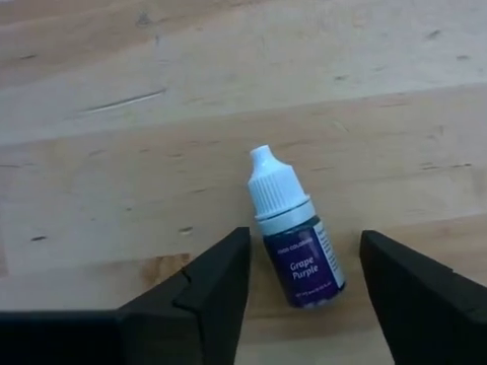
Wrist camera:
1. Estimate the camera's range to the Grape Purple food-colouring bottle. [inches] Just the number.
3.6
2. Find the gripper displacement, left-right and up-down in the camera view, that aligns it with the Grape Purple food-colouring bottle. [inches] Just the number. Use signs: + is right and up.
(-0.2, 0.4)
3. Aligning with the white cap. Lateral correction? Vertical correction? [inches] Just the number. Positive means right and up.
(-0.4, 0.8)
